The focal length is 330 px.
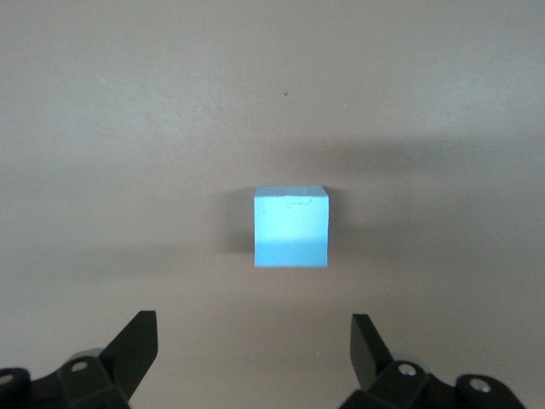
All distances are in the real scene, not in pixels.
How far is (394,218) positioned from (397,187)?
0.030 metres

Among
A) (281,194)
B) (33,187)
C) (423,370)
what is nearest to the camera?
(423,370)

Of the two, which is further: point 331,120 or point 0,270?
point 0,270

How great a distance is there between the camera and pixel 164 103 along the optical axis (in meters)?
0.300

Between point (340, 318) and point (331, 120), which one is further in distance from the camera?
point (340, 318)

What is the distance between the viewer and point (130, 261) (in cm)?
32.9

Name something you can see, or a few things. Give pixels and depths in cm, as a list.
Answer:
- blue block [291, 227]: 26.0 cm

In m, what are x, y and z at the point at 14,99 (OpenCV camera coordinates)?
(-0.239, -0.099, 0.299)

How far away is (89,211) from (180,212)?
0.290ft

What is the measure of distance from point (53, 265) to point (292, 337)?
25.5 centimetres

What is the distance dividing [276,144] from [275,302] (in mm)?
159

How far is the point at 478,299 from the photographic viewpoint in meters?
0.336

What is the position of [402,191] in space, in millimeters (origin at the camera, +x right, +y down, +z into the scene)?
(122, -16, 315)

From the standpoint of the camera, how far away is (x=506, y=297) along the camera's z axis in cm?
33.5

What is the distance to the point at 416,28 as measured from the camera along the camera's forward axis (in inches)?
11.30

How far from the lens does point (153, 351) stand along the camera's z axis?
14.9 centimetres

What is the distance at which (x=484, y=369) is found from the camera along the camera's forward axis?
35.1 cm

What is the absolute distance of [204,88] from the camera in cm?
29.7
